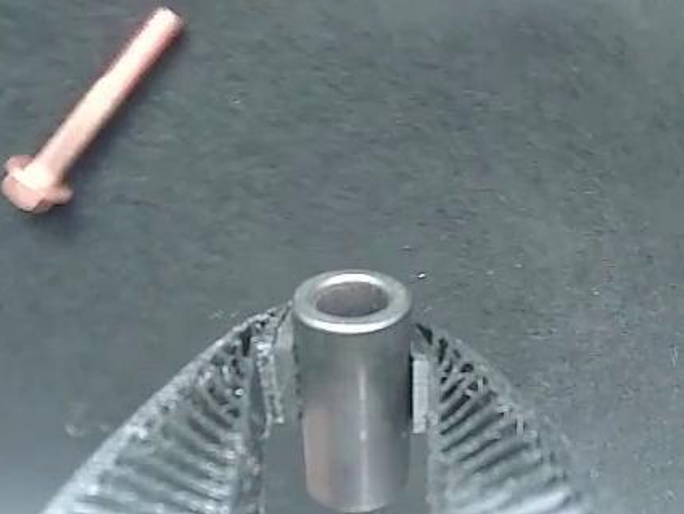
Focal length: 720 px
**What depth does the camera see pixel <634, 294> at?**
229mm

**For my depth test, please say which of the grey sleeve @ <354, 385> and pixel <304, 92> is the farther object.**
pixel <304, 92>

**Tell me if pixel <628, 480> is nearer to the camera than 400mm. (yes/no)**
yes

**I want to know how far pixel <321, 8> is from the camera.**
222mm

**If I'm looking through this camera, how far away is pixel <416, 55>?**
222mm

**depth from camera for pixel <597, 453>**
241mm

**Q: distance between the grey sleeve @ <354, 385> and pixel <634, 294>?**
142mm

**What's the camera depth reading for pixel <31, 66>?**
236mm

